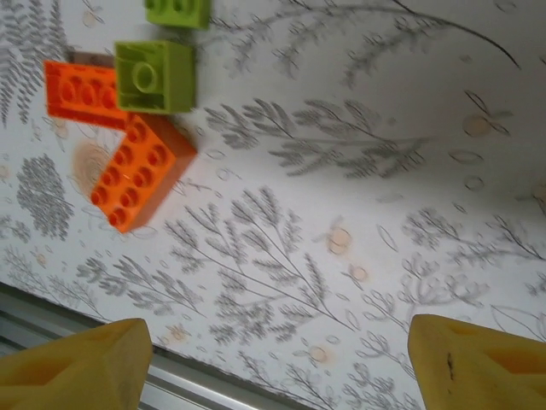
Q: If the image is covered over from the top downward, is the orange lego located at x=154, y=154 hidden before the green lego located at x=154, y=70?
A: No
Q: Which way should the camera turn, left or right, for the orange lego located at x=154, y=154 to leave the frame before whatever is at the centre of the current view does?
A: Right
